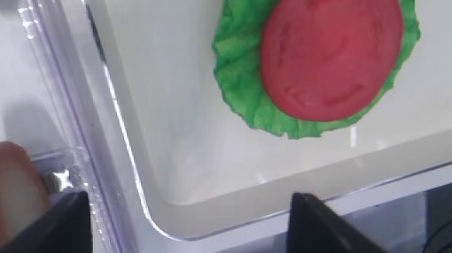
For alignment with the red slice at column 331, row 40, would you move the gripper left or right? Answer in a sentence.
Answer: Compared with the jaws, the red slice at column 331, row 40 is off to the right.
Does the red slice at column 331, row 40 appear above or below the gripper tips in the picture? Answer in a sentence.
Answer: In the picture, the red slice at column 331, row 40 is above the gripper tips.
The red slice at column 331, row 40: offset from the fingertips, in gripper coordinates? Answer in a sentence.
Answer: In the end effector's own frame, reaching the red slice at column 331, row 40 takes a move of 7.7 centimeters right, 2.0 centimeters up and 12.6 centimeters forward.
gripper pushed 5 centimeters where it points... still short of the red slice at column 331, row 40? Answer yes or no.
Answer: yes
